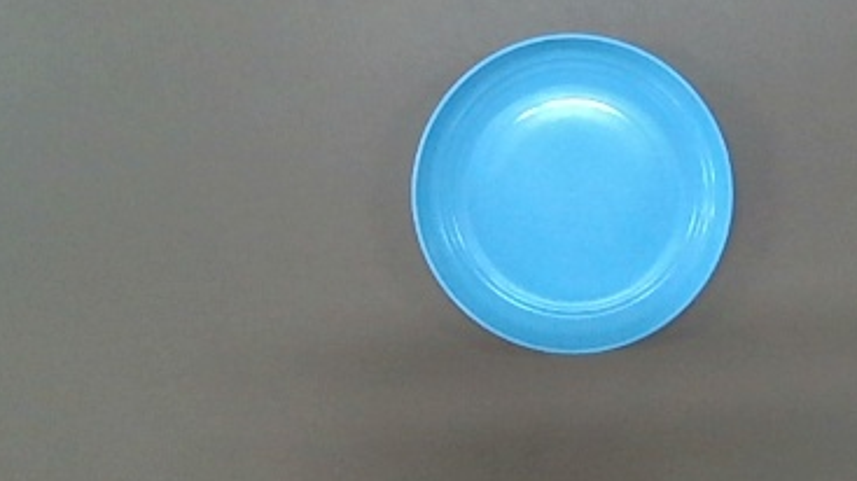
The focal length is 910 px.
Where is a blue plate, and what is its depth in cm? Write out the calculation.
Position in the image: (575, 171)
Endpoints: (414, 193), (732, 193)
Apparent size = 732 - 414 = 318 px
True size: about 19.5 cm
Distance from the camera = focal length * true size / apparent size = 910 * 19.5 / 318 = 55.8 cm
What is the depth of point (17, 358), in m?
0.61
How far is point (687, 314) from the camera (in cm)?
58.8
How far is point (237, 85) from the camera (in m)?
0.58
